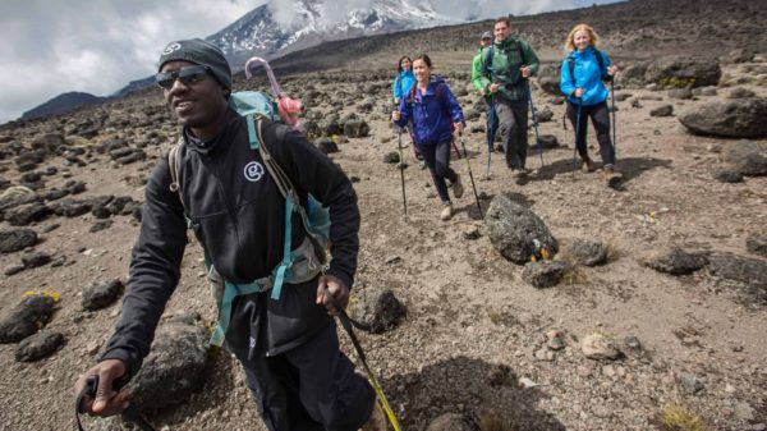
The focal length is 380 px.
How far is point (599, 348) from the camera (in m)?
3.482
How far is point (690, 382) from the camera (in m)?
3.066
